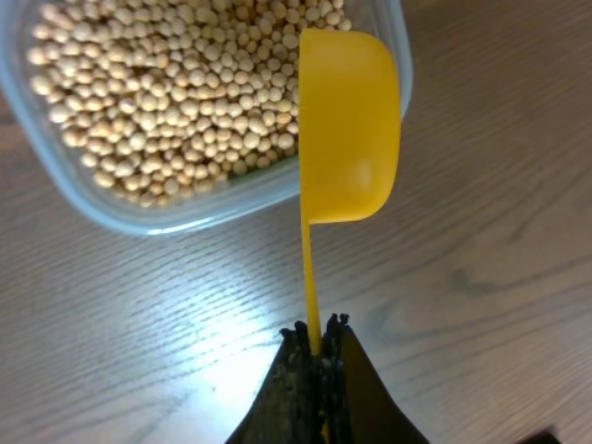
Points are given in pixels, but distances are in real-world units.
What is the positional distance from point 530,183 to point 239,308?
231 mm

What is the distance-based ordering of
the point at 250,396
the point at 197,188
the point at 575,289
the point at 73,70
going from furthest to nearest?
1. the point at 575,289
2. the point at 250,396
3. the point at 197,188
4. the point at 73,70

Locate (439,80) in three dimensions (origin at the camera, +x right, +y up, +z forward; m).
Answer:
(0.094, 0.093, 0.258)

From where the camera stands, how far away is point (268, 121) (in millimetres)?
192

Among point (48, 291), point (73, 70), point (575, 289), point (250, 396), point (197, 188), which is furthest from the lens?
point (575, 289)

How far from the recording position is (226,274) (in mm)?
265

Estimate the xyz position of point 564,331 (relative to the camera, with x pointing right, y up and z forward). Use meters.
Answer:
(0.233, -0.095, 0.337)

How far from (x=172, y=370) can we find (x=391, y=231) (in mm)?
179

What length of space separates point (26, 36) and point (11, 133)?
0.088 metres

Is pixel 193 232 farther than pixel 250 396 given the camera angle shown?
No

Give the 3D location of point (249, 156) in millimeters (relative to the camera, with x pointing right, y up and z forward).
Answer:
(-22, 32, 195)

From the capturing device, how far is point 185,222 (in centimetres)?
17.8

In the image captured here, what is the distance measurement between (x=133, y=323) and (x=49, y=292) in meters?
0.052

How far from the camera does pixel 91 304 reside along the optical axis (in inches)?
9.96

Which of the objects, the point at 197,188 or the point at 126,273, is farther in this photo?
the point at 126,273

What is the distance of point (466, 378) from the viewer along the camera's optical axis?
329mm

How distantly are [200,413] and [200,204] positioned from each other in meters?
0.182

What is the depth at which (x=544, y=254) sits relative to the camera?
0.311m

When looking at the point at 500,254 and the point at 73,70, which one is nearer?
the point at 73,70

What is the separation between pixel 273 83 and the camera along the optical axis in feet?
0.621

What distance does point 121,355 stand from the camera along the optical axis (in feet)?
0.872

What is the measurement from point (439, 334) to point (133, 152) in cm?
25.8

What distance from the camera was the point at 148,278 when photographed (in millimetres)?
256
